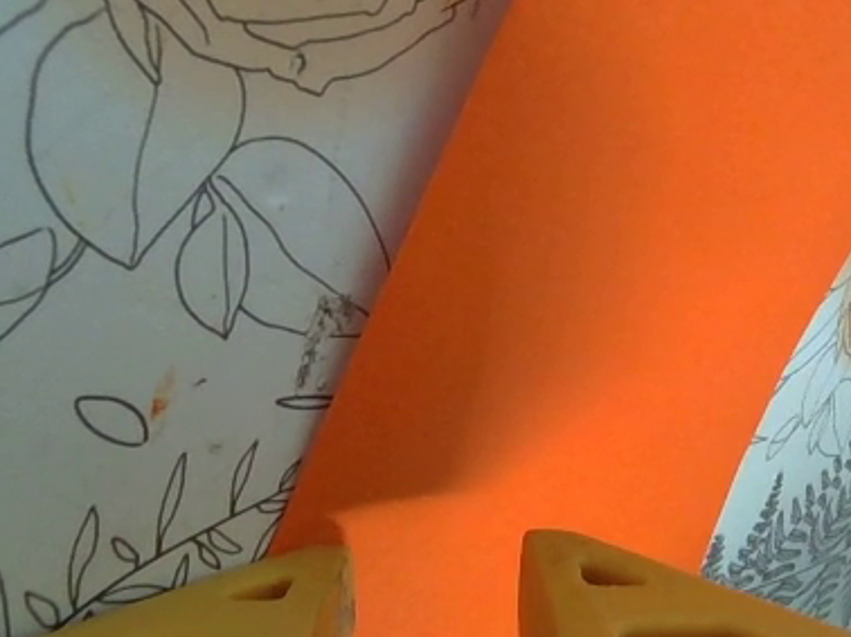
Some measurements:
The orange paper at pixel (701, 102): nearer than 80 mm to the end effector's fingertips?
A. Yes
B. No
A.
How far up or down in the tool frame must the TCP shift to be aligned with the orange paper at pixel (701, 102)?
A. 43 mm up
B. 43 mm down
A.
